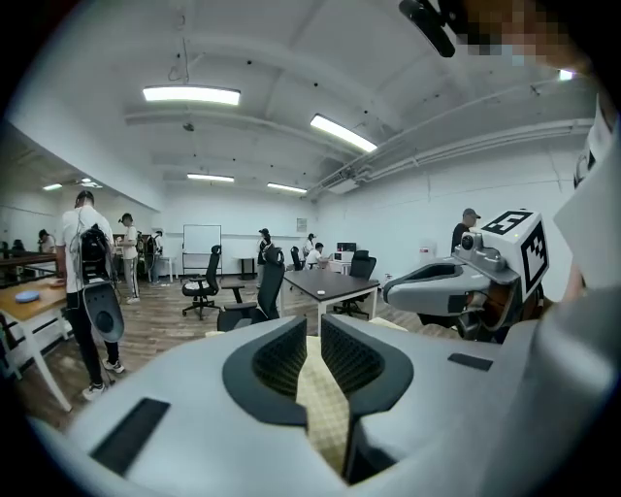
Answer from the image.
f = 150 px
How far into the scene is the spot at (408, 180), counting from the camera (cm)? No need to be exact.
~306 cm
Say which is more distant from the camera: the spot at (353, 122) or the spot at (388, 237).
the spot at (388, 237)
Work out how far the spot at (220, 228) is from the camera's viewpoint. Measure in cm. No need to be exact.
~462 cm
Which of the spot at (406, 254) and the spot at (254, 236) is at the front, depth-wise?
the spot at (406, 254)
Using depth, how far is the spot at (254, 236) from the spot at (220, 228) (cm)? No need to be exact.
~125 cm
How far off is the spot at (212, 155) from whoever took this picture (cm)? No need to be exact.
~329 cm
